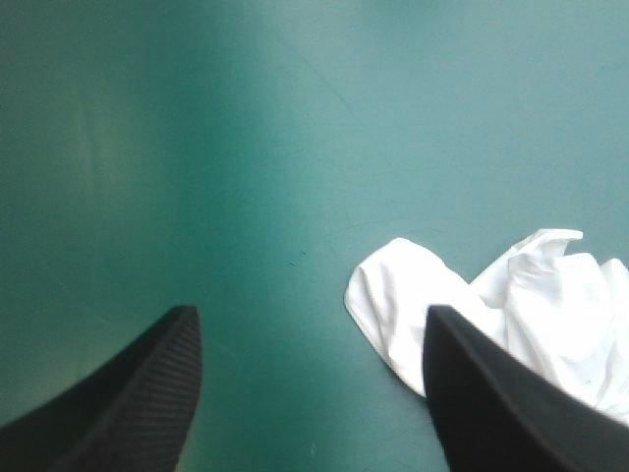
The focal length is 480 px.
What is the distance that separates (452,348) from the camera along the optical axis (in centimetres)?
9.8

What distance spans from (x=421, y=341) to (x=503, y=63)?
0.867 ft

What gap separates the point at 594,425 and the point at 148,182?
1.300 ft

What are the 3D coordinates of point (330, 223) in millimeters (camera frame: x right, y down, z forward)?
(17, 10, 402)

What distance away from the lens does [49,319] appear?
38.4cm

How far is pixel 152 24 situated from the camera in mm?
472

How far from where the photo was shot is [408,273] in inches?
14.39

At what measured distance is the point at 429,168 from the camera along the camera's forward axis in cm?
41.5

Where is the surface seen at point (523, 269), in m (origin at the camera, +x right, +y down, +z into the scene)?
(0.167, 0.046, 0.384)

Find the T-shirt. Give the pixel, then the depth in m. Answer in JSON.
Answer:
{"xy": [512, 294], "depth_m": 0.377}

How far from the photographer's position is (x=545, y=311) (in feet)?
1.220

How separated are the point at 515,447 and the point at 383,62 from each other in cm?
41.8

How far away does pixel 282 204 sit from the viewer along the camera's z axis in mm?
408

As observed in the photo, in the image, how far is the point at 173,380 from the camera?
9.8 cm

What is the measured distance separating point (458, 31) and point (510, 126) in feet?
0.348
